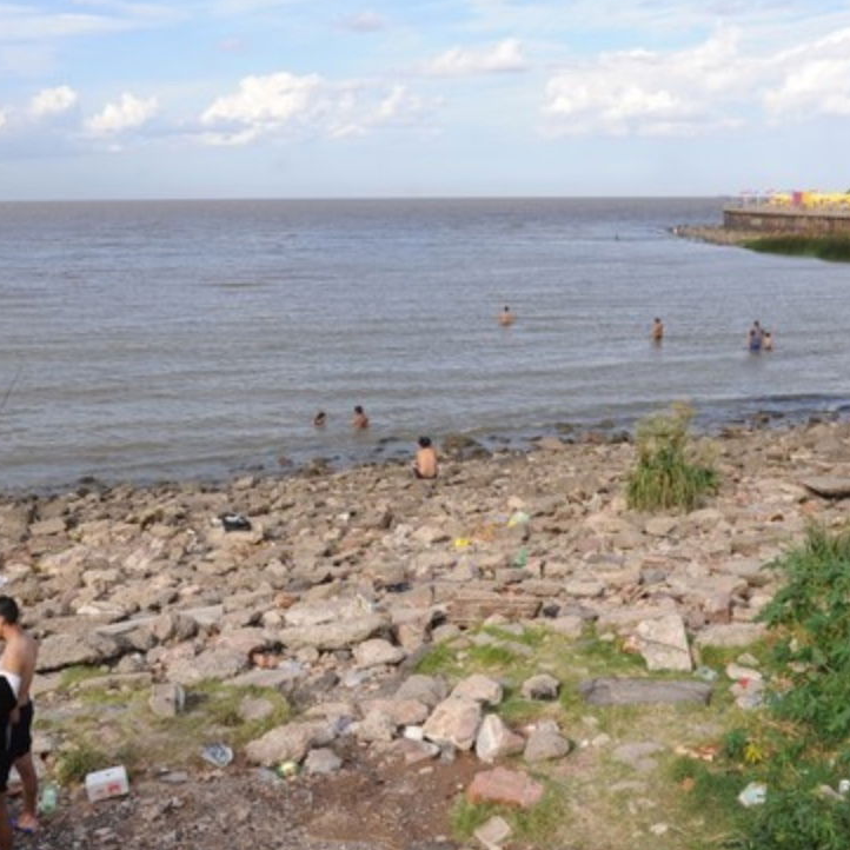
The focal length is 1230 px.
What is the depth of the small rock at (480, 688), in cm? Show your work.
Edges: (455, 684), (502, 698)
True size ≈ 33.7 cm
Size in the image = √((502 − 455)² + (698 − 684)²) = 49 px
Distance = focal length × true size ÷ size in the image = 1230 × 33.7 ÷ 49 = 845.9 cm
